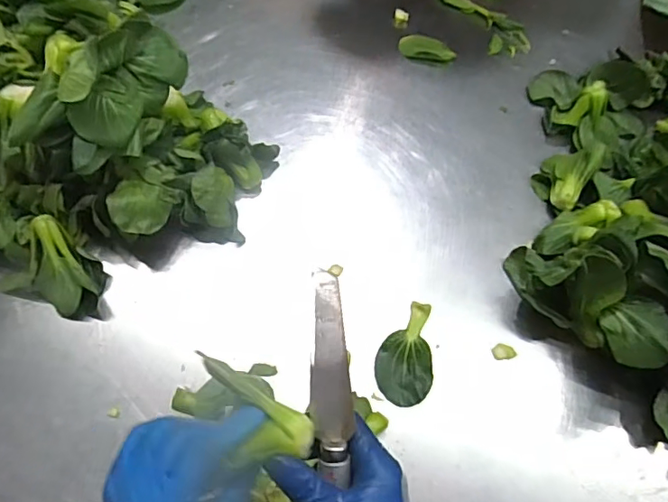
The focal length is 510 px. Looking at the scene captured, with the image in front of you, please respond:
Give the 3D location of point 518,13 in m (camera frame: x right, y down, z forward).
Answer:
(0.258, -0.332, 0.716)

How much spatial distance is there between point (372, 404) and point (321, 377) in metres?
0.054

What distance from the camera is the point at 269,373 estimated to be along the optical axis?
49.0 cm

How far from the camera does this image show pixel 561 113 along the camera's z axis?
0.618 m

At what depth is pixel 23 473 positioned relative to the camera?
442mm

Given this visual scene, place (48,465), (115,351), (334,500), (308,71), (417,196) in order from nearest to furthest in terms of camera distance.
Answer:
(334,500)
(48,465)
(115,351)
(417,196)
(308,71)

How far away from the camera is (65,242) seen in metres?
0.492

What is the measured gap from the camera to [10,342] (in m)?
0.486

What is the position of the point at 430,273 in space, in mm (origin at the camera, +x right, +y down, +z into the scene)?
(103, 24, 549)

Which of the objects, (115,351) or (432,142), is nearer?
(115,351)

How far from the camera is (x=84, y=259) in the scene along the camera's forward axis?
1.645 feet

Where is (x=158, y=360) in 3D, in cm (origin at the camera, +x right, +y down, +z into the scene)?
(-16.9, 10.5, 49.3)

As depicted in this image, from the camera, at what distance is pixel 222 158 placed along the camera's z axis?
0.527 meters

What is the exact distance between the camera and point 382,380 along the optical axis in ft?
1.624

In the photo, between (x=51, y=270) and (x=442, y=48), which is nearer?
(x=51, y=270)

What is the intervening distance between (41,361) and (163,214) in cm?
17.7

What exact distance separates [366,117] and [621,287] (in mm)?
333

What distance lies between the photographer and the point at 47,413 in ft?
1.514

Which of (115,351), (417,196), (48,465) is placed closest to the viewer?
(48,465)

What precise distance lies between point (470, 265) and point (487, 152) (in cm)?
15.1

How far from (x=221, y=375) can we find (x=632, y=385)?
405mm

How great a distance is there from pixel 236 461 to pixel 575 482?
337 mm

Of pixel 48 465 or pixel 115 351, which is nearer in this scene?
pixel 48 465
